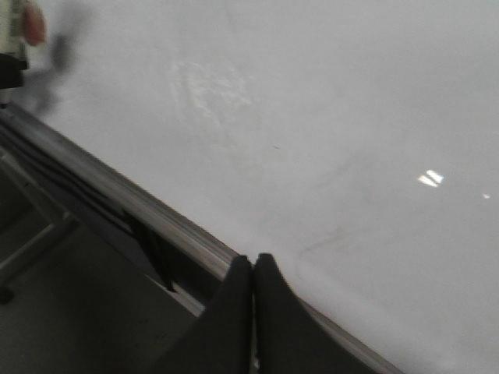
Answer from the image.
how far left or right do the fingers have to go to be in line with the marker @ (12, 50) Left by 16.2 centimeters.
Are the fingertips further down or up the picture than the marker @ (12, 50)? Down.
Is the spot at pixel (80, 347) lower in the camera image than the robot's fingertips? Yes.
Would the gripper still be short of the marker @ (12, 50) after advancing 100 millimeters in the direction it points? Yes.
